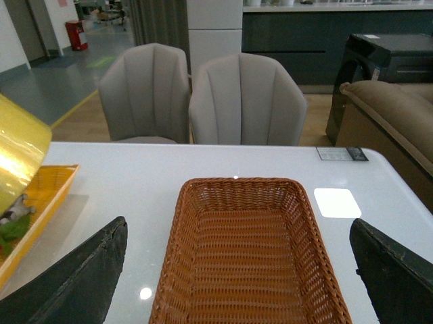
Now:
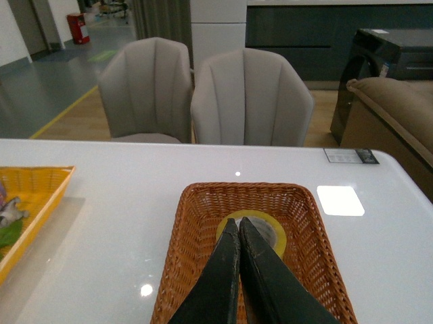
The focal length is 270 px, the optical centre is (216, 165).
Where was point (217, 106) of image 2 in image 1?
[214, 108]
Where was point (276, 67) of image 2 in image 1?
[271, 71]
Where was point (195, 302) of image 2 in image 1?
on the gripper
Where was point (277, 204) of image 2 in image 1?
[271, 198]
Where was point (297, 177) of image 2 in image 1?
[291, 175]
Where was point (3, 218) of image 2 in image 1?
[12, 213]
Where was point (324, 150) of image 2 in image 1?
[316, 148]
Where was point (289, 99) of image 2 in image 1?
[283, 101]
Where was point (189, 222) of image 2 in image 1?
[188, 214]
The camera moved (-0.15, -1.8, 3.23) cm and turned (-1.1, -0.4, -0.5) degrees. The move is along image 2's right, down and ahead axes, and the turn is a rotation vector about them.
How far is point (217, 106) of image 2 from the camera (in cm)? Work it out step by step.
Match in image 1: (214, 108)
Lens distortion: small
Without the rotation = (214, 108) rotated by (1.1, 0.4, 0.5) degrees = (216, 103)
Shift in y = 103 - 106 = -3 px, too small to triangulate
Depth ≈ 106.3 cm
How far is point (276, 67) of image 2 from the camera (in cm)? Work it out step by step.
Match in image 1: (271, 71)
Lens distortion: small
Without the rotation = (271, 71) rotated by (1.1, 0.4, 0.5) degrees = (274, 66)
Shift in x = 274 - 276 = -2 px, too small to triangulate
Depth ≈ 100.3 cm
